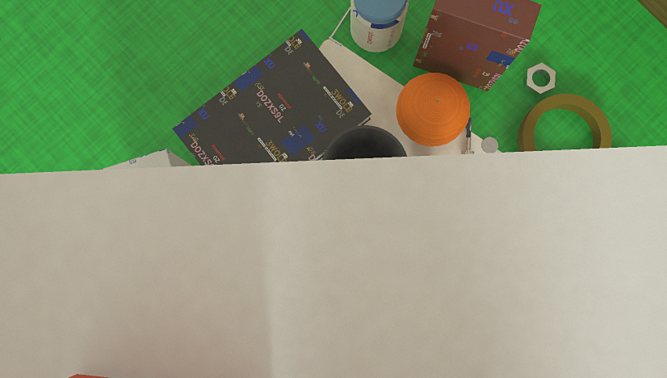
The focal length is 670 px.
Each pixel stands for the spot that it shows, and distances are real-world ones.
distance from the spot at (278, 50) to the spot at (590, 111)?

About 361 mm.

Can you measure the nut @ (543, 72) to the book @ (275, 111)?

About 315 mm.

Say which is nearer to the lens: the box @ (476, 37) or the book @ (275, 111).

The box.

Determine whether the nut @ (543, 72) is positioned at a distance of less than 2000 mm from the camera.

Yes.

